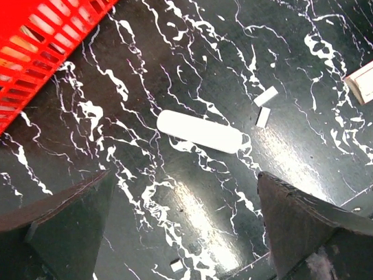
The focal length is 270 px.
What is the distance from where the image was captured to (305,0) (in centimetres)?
35.2

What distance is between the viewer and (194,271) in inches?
13.80

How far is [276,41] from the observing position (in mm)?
354

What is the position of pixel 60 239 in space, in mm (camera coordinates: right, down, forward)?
(-42, 33, 89)

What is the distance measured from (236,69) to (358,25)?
16.5cm

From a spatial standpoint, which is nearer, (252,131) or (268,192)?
(268,192)

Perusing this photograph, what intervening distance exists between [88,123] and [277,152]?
263 millimetres

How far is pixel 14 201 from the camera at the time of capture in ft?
1.27

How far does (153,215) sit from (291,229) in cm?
28.2

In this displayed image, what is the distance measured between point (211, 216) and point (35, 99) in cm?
30.4

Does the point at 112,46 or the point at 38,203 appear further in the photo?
the point at 112,46

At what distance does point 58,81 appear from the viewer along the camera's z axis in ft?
1.27

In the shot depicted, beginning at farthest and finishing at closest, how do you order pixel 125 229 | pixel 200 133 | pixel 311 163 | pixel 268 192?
1. pixel 125 229
2. pixel 311 163
3. pixel 200 133
4. pixel 268 192

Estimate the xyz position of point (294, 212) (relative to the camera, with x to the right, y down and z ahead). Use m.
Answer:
(0.040, 0.027, 0.097)

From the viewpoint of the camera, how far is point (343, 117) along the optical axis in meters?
0.34

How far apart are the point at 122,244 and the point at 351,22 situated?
0.42 meters

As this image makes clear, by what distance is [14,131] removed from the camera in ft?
1.29

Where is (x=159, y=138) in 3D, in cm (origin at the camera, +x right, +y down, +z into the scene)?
(-3.7, -0.3, 36.6)

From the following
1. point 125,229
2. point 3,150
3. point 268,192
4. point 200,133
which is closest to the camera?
point 268,192

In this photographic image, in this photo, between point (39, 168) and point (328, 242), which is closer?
point (328, 242)

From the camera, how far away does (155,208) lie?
1.185 feet

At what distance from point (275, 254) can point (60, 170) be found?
34.3cm

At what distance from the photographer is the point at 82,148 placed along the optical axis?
1.241 ft
